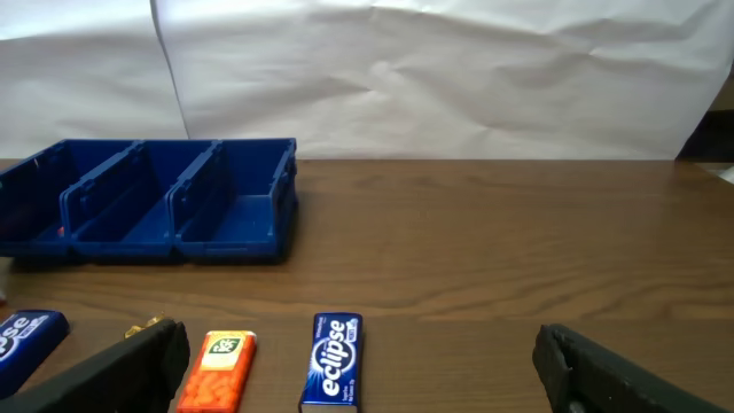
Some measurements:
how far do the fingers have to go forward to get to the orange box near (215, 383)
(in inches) Around 4 in
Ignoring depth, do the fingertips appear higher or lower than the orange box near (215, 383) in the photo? Higher
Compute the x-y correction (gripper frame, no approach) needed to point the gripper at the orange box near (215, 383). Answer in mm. 104 mm to the left, then 151 mm down
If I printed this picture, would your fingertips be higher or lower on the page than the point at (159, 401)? Higher
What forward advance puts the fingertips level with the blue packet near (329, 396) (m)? Around 0.08 m
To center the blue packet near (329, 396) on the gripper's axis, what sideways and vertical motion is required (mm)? 24 mm to the left, then 144 mm down
